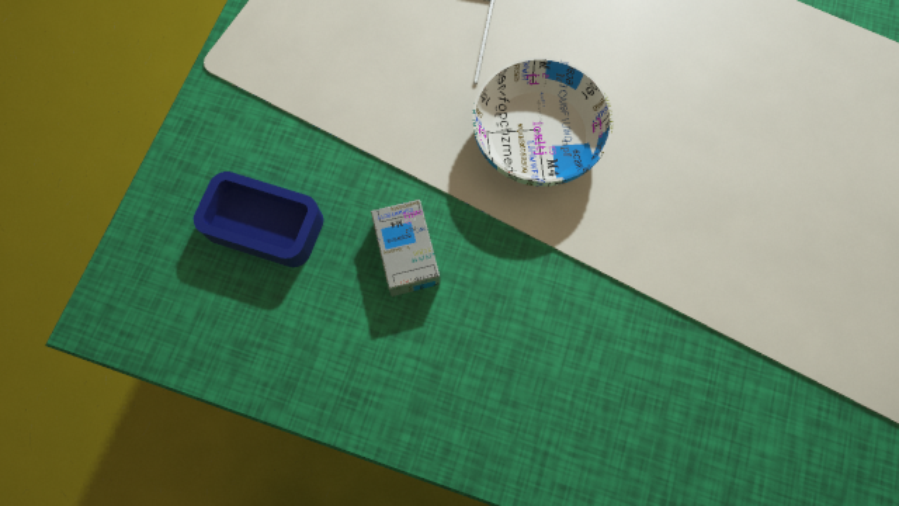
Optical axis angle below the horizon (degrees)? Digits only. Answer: 72
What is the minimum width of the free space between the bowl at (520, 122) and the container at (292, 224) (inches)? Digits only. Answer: 4.6
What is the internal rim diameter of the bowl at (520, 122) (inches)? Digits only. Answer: 3.7
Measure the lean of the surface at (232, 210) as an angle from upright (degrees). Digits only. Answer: 90
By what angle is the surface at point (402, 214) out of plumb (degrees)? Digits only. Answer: 90
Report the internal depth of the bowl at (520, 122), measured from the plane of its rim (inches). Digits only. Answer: 0.9
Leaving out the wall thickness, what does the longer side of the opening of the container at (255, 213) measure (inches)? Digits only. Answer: 2.6
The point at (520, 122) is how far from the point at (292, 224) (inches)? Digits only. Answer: 7.0
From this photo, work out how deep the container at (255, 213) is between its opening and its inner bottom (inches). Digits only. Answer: 0.6
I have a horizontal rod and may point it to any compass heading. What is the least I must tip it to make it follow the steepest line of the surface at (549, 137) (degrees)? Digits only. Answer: 0
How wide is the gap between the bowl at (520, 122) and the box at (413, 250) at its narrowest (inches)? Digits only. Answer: 2.1
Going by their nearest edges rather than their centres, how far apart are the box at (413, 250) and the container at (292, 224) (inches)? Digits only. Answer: 1.4
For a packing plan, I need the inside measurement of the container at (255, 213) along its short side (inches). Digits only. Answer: 1.3
